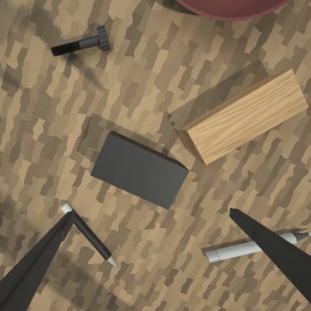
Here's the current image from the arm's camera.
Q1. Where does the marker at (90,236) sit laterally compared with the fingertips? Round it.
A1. 7 cm left

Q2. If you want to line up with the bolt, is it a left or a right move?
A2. left

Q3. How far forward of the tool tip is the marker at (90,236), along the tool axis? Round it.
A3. 14 cm

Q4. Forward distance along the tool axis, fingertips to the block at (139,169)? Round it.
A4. 11 cm

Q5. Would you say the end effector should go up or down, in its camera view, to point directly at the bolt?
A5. up

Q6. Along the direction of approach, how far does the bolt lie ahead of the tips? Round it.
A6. 14 cm

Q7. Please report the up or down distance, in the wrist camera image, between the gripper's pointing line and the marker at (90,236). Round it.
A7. 11 cm down

